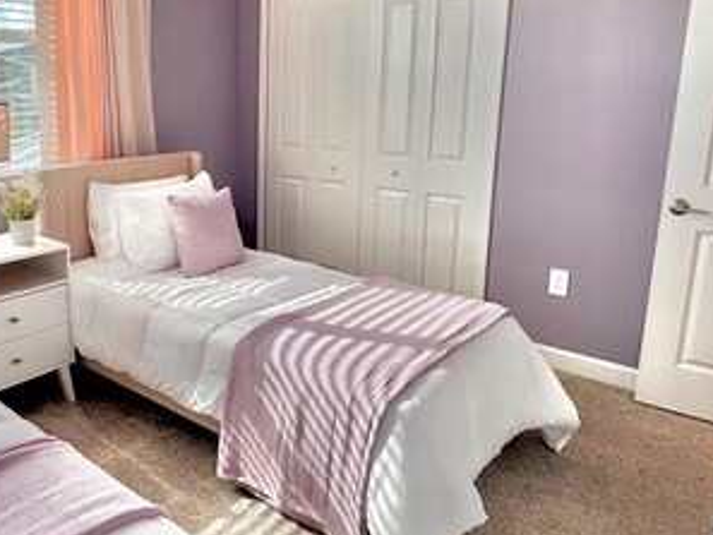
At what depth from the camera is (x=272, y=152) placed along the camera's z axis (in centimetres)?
380

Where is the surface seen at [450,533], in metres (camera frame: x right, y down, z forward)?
(0.23, 0.74, 1.88)

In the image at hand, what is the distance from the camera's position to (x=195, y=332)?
2.10m

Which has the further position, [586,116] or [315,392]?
[586,116]

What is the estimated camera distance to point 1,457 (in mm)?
1185

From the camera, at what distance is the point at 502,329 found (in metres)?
2.28

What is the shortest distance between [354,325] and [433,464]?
1.74ft

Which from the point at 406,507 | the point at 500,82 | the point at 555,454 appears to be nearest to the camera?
the point at 406,507

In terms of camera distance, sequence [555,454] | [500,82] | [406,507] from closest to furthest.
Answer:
[406,507] → [555,454] → [500,82]

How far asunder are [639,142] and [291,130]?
6.05 ft

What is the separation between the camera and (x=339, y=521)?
6.04ft

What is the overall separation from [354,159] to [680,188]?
61.2 inches

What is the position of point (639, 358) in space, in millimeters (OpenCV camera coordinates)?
(1202, 377, 3055)

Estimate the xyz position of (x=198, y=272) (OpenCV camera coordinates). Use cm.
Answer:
(-74, 1, 260)

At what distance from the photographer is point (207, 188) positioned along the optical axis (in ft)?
9.77

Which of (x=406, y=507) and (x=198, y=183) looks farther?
(x=198, y=183)

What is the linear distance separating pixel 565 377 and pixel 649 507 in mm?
953

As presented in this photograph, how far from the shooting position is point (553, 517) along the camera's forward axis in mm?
2181

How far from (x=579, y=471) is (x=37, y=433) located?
6.26 ft

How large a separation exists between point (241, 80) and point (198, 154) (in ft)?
2.53

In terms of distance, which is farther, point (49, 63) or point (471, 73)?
point (471, 73)

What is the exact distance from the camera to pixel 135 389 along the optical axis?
241 centimetres

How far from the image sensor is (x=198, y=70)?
346 cm
